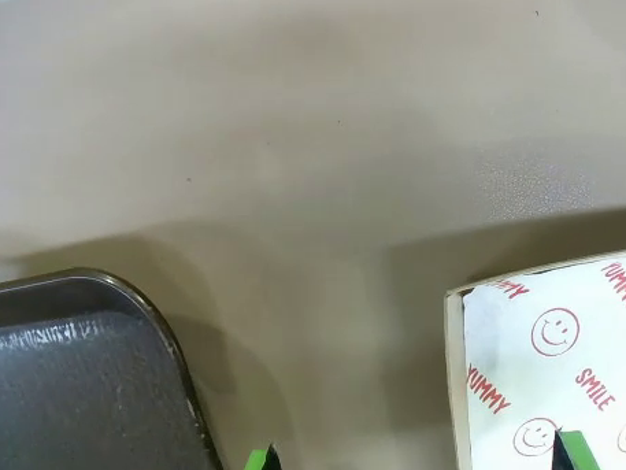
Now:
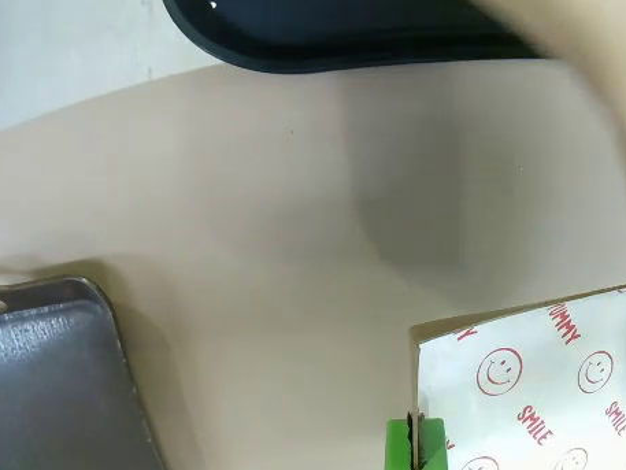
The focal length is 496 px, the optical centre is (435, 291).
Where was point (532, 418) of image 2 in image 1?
moved
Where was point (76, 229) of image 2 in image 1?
[93, 178]
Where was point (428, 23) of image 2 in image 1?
out of view
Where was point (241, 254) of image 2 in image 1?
[436, 227]
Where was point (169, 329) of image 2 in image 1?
[280, 364]
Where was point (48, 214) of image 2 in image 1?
[43, 153]
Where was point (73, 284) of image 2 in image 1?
[89, 286]
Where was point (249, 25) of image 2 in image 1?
out of view
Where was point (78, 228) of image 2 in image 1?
[99, 176]
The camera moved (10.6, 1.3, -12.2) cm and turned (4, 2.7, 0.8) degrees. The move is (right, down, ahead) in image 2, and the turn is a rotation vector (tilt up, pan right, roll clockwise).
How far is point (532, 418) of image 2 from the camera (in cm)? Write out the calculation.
In image 1: it moved, so can't triangulate
Depth ≈ 15.6 cm
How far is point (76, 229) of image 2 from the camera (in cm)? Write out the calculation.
In image 1: (93, 178)
Lens distortion: too large to triangulate
Depth ≈ 25.1 cm
